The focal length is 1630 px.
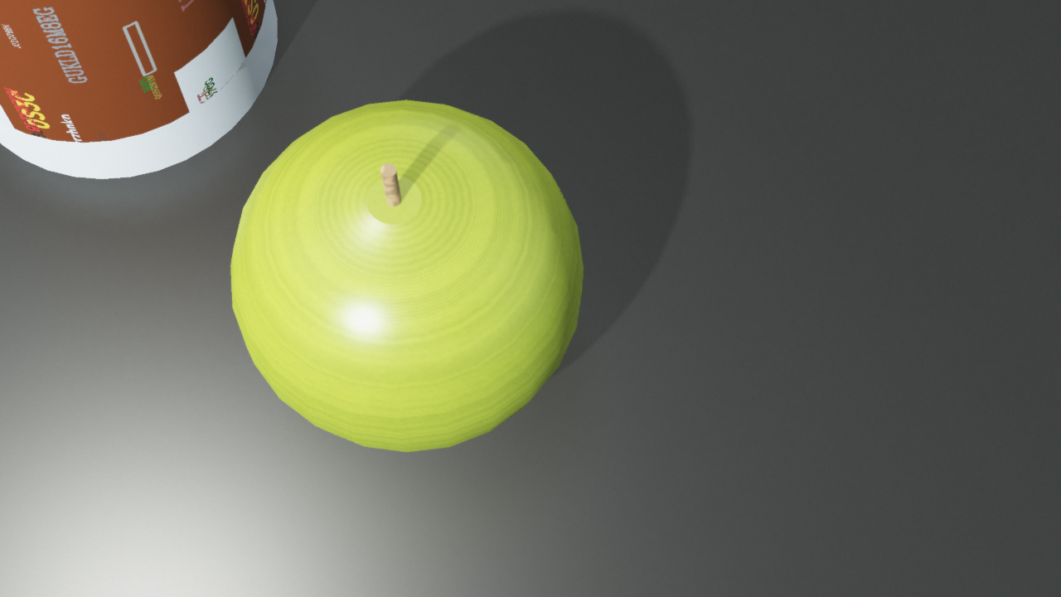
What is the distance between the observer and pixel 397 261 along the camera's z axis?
264 mm

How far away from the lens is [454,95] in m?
0.34

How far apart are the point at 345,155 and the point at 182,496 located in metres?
0.08

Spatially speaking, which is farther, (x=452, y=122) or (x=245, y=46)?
(x=245, y=46)

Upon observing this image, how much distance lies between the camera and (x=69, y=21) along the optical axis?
28.5 centimetres

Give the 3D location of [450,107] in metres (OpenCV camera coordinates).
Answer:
(-0.014, -0.034, 0.287)

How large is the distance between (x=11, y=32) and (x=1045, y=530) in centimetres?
20.8

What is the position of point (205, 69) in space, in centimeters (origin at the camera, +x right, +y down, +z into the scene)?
(-6.3, -4.5, 31.8)

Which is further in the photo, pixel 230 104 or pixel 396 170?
pixel 230 104

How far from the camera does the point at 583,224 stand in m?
0.33

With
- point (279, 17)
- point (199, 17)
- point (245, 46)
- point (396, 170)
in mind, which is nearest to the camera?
point (396, 170)

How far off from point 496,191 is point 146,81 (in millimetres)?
80

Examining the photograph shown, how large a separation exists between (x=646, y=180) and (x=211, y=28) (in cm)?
9.2

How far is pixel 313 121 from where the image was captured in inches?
13.42

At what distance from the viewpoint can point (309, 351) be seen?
26.9cm

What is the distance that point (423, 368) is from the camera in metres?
0.27

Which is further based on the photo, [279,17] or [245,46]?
[279,17]

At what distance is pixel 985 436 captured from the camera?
0.31m

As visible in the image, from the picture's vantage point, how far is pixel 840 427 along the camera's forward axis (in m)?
0.31

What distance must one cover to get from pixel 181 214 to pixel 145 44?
1.74 inches

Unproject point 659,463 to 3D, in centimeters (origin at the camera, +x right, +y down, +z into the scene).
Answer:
(2.4, 3.1, 30.9)

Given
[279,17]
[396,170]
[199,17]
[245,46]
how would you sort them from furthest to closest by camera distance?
[279,17] → [245,46] → [199,17] → [396,170]
